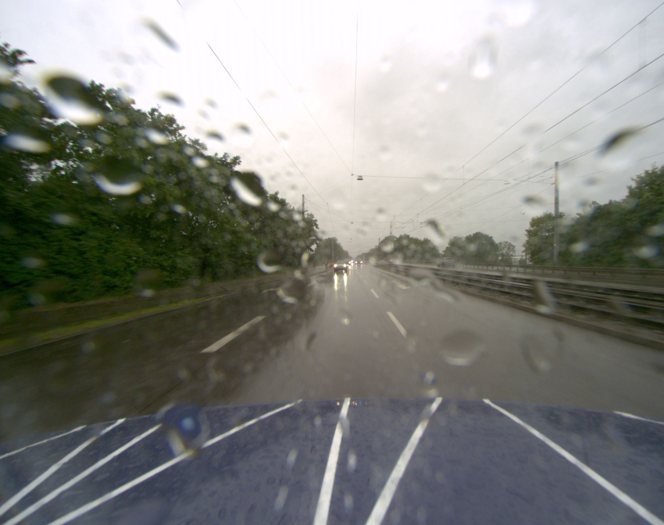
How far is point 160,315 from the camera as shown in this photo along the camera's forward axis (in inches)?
339

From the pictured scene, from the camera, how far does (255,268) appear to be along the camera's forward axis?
77.7 ft

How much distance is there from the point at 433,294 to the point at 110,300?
13.5 m

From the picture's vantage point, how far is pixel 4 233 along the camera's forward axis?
8.92 meters

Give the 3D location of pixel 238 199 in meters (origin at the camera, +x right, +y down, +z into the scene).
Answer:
(-8.40, -5.71, 25.23)

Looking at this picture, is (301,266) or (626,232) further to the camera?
(301,266)

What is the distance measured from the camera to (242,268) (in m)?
21.1

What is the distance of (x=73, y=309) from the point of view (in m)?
10.2

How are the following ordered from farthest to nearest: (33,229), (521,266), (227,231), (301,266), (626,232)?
(301,266)
(521,266)
(626,232)
(227,231)
(33,229)

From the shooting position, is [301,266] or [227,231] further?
[301,266]

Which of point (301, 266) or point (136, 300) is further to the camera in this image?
point (301, 266)

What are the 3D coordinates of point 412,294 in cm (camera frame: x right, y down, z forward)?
(356, 141, 1160)

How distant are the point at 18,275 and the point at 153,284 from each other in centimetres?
508

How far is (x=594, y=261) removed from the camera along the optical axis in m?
24.0

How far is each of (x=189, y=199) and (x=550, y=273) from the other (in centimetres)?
3004

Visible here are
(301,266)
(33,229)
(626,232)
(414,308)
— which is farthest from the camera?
(301,266)

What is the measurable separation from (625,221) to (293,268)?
109 ft

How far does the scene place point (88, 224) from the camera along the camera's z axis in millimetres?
11109

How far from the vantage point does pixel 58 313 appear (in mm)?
9563

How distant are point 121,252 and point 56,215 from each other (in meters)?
2.90

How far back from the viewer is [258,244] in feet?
74.0

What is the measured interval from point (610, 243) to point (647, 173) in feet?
21.4

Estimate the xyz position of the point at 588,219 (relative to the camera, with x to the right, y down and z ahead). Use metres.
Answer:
(25.24, -4.26, 25.05)
